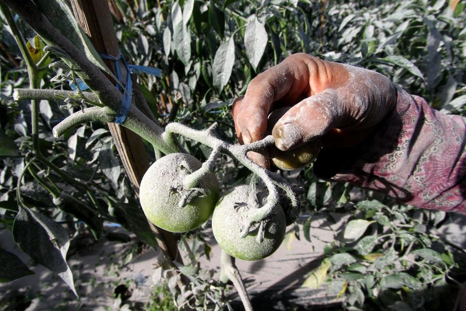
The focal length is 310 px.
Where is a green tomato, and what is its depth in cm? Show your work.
Position in the image: (173, 191)
Opposite edges: (152, 164), (201, 224)
Size in pixels = √((201 - 152)² + (224 - 164)²) = 77 px
True size ≈ 5.7 cm
Depth = focal length · true size / size in pixels = 310 · 5.7 / 77 = 22.9 cm
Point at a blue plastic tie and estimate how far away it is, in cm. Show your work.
Position in the image: (128, 82)
Opposite edges: (75, 91), (158, 68)
Size in pixels = √((158 - 75)² + (91 - 68)²) = 86 px
True size ≈ 7.2 cm
Depth = focal length · true size / size in pixels = 310 · 7.2 / 86 = 26.0 cm
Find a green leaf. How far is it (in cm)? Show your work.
Position in the image: (43, 242)
Opposite edges: (20, 206), (77, 295)
Size in pixels = √((77 - 20)² + (295 - 206)²) = 106 px
True size ≈ 10.3 cm
Depth = focal length · true size / size in pixels = 310 · 10.3 / 106 = 30.1 cm
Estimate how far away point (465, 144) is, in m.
0.363
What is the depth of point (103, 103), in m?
0.238
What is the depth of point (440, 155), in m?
0.359
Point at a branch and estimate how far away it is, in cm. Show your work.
Position in the image: (242, 160)
Opposite edges: (171, 123), (296, 207)
Size in pixels = √((296 - 171)² + (207 - 123)²) = 151 px
True size ≈ 10.4 cm
Depth = focal length · true size / size in pixels = 310 · 10.4 / 151 = 21.4 cm
